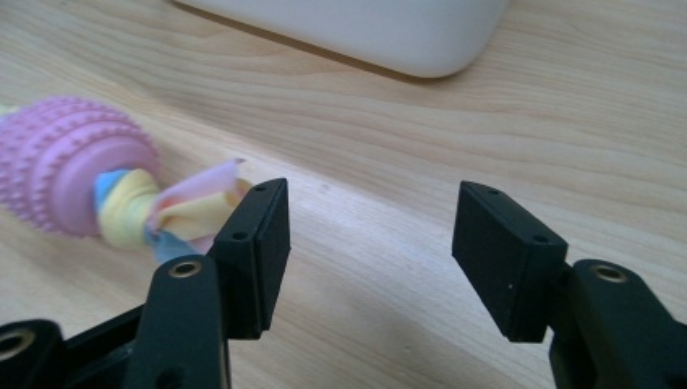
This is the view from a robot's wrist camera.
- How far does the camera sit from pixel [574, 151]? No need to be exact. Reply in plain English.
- It's 176 mm away.
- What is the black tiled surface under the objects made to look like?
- It's light wood grain, not black tile.
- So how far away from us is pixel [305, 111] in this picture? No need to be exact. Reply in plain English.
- That's 197 mm.
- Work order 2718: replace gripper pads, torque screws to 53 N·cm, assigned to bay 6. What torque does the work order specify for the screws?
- 53 N·cm
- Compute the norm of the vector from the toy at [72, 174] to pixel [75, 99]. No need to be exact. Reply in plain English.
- It comes to 34 mm.
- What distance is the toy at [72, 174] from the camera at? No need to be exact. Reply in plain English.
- The depth is 121 mm.
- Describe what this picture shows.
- A black two-fingered gripper is open above a light wood-grain surface, with a bumpy pinkish-purple toy with knotted pastel fabric on the left and part of a smooth white object at the top.
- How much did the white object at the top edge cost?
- The photo can't tell us what it cost.
